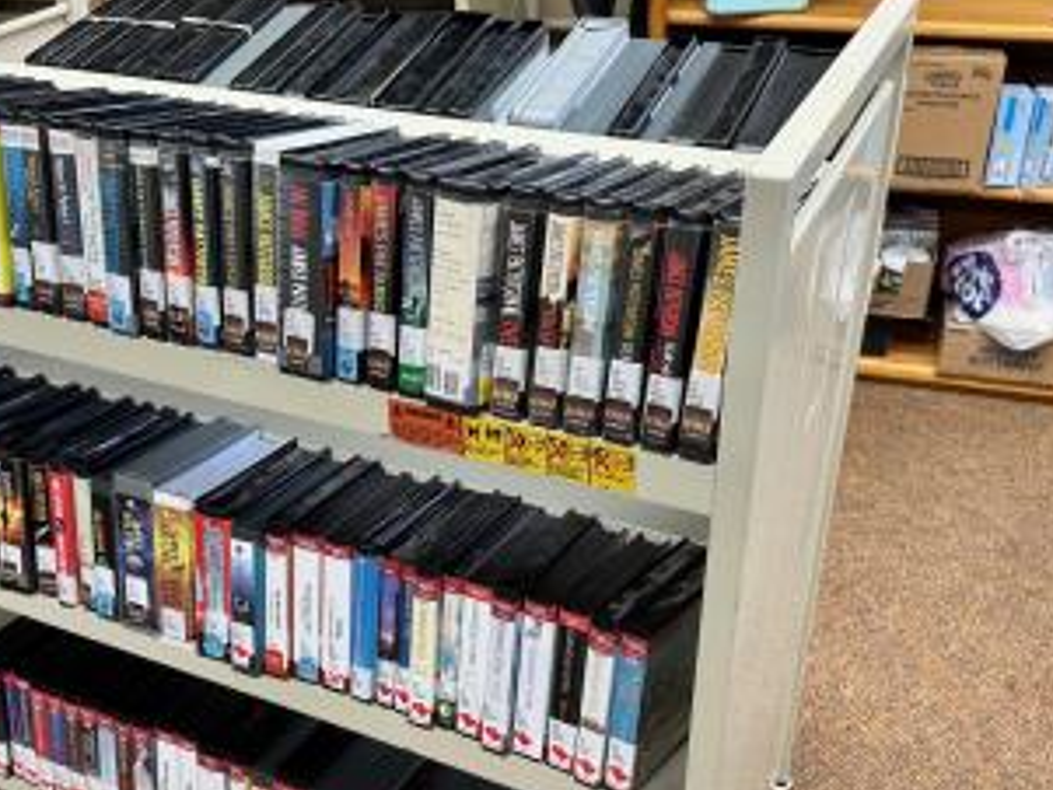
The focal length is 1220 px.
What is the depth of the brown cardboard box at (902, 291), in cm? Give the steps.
Edge pixels: (872, 290), (933, 290)
Actual size ≈ 13.3 cm
Size in the image = 933 − 872 = 61 px
Distance = focal length × actual size ÷ size in the image = 1220 × 13.3 ÷ 61 = 266.0 cm
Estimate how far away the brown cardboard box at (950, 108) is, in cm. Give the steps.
Edge pixels: (959, 47), (941, 186)
Actual size ≈ 28.2 cm
Size in the image = √((959 − 941)² + (186 − 47)²) = 140 px
Distance = focal length × actual size ÷ size in the image = 1220 × 28.2 ÷ 140 = 245.7 cm
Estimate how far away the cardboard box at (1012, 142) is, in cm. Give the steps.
Edge pixels: (1019, 83), (1001, 188)
Actual size ≈ 21.6 cm
Size in the image = √((1019 − 1001)² + (188 − 83)²) = 107 px
Distance = focal length × actual size ÷ size in the image = 1220 × 21.6 ÷ 107 = 246.3 cm
